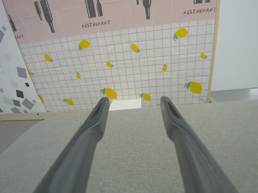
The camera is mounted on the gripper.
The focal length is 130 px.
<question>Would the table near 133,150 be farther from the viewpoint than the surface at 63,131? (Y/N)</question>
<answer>N.</answer>
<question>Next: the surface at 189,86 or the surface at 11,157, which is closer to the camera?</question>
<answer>The surface at 11,157.</answer>
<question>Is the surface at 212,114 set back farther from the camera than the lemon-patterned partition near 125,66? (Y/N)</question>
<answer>N.</answer>
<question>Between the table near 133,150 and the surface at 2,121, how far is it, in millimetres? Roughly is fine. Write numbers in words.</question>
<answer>One thousand five hundred nineteen millimetres.</answer>
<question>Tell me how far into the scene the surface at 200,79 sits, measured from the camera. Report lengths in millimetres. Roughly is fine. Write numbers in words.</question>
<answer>Eight hundred fifty-seven millimetres.</answer>
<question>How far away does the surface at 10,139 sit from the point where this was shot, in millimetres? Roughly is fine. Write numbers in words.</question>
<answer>Nine hundred sixty millimetres.</answer>
